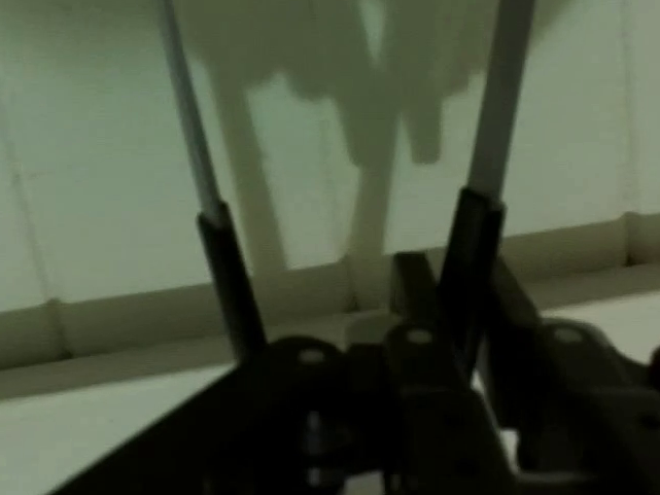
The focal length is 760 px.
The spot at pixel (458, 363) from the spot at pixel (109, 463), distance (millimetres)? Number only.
55

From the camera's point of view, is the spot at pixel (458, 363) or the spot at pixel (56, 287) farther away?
spot at pixel (56, 287)

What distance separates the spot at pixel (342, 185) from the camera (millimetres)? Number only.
210

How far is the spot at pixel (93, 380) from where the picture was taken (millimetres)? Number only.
199

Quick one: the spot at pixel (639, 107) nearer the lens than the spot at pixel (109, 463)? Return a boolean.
false

